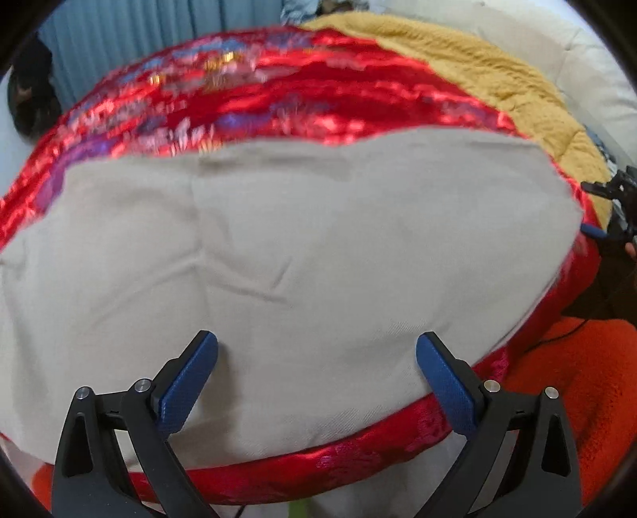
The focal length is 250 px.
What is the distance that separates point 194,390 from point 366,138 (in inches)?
9.16

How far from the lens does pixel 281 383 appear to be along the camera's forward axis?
0.317ft

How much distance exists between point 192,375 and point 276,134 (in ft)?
0.672

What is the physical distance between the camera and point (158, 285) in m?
0.107

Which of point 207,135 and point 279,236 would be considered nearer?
point 279,236

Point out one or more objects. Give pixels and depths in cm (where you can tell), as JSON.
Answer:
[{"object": "shiny red embroidered cover", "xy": [254, 103], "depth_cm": 24.5}, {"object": "orange cloth", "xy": [585, 383]}, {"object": "beige pants", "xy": [302, 247], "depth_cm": 12.4}, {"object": "thin black cable", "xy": [567, 334]}, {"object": "mustard fleece blanket", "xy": [477, 68]}]

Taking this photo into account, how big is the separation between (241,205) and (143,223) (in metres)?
0.063

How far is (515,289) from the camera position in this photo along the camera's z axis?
130 millimetres

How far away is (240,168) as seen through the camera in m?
0.159

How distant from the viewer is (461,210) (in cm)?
16.3

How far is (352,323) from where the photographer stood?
0.111 m

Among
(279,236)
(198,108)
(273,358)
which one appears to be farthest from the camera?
(198,108)

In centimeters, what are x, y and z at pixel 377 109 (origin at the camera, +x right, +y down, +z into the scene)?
(7.6, -18.9, 24.8)

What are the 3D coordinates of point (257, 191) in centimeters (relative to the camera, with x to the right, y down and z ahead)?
(-3.4, -4.4, 13.9)

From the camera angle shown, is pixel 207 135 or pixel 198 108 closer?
pixel 207 135

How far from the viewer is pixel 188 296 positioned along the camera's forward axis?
106 mm

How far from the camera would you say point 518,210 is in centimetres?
16.8
